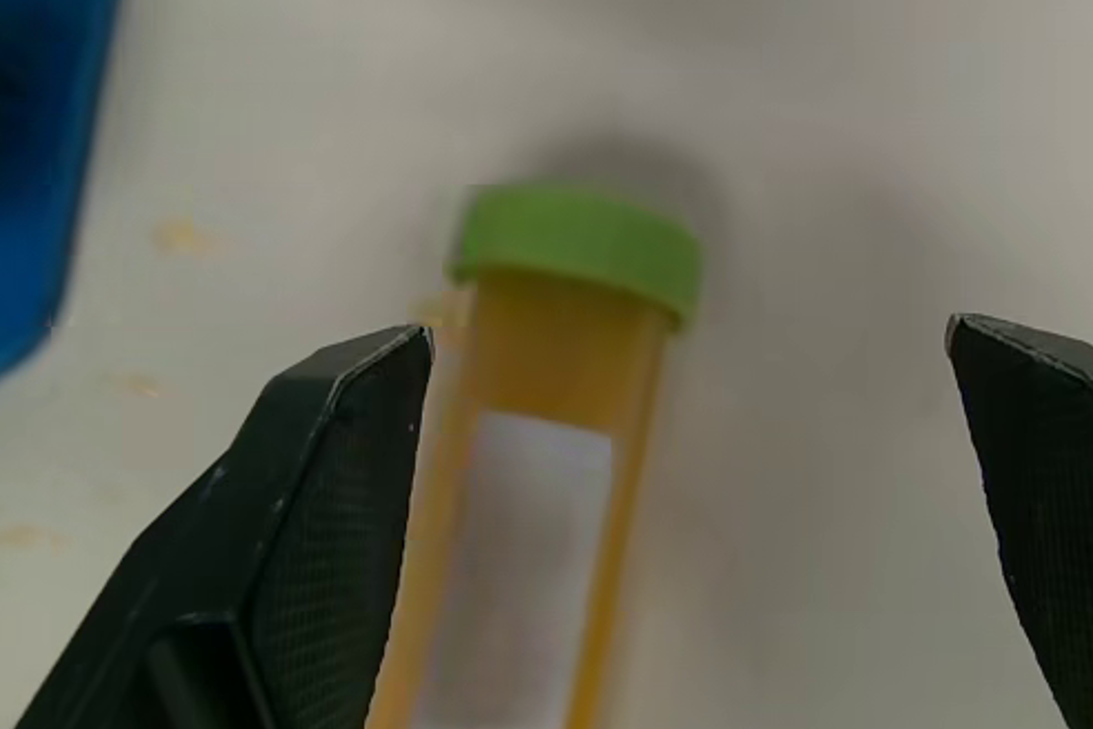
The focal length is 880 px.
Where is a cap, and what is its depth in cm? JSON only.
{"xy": [574, 247], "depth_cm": 12.1}
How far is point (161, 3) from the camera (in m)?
0.163
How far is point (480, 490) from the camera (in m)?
0.118
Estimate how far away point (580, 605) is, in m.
0.118
